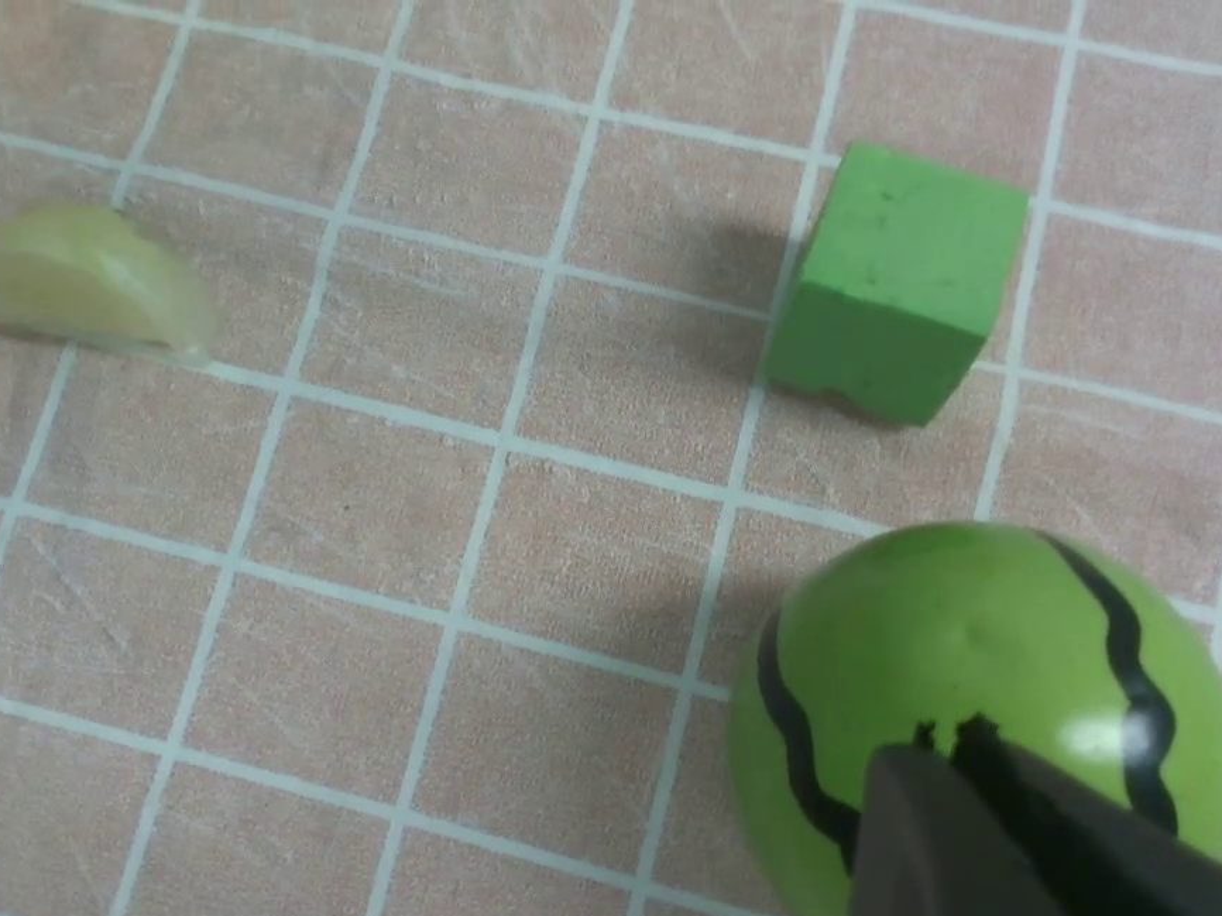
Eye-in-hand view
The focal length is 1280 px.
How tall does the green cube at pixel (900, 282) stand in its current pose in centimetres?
3.9cm.

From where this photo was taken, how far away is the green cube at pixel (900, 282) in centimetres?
23.0cm.

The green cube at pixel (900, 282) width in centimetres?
3.5cm.

